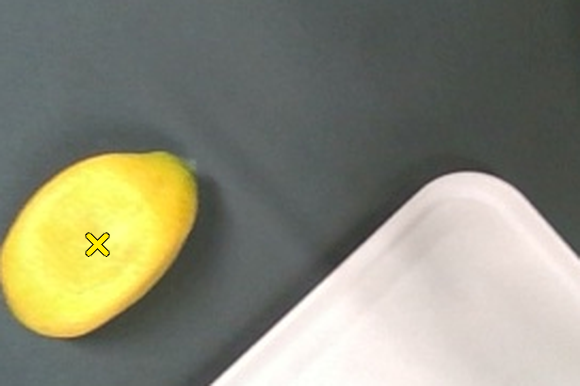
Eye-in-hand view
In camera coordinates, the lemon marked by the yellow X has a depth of 0.31 meters.
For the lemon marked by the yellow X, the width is 0.06 meters.
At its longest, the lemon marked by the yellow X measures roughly 0.09 meters.
